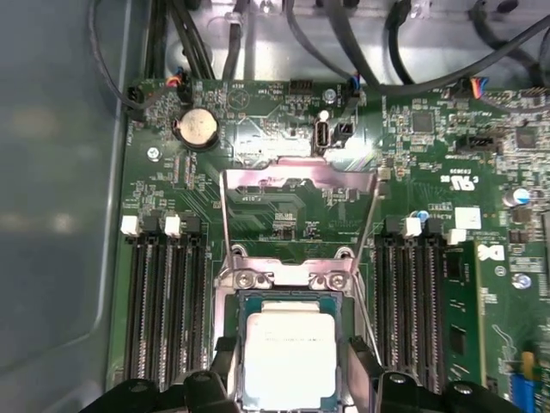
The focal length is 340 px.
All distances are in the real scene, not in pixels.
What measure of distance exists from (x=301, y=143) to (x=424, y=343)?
0.120 meters

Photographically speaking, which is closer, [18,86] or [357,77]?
[18,86]

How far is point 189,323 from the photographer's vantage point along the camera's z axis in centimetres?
16.9

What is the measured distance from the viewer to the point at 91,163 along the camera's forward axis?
15.6cm

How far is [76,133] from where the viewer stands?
0.468 feet

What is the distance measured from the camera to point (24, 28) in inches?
4.38

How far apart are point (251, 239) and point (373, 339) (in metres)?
0.075

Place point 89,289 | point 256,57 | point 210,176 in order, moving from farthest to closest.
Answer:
point 256,57 → point 210,176 → point 89,289

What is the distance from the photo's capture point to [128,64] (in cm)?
18.9

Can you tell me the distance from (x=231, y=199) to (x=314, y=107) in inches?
2.69

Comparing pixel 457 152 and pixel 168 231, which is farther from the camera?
pixel 457 152

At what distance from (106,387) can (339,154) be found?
0.168m

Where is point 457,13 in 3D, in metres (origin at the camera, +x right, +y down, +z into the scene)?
(0.117, -0.124, 0.213)

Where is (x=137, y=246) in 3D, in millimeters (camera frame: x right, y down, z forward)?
(-68, 18, 170)

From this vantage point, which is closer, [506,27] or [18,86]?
[18,86]

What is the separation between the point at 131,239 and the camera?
0.164 m

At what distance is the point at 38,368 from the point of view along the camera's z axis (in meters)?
0.122

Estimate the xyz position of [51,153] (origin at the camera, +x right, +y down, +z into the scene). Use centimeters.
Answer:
(-8.3, -2.1, 12.7)

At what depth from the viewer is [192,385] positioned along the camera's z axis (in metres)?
0.099

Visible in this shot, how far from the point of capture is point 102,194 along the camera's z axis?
0.547 feet

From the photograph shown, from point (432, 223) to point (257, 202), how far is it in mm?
87

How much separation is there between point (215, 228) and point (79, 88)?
0.288 ft

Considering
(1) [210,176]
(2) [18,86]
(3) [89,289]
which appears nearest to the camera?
(2) [18,86]
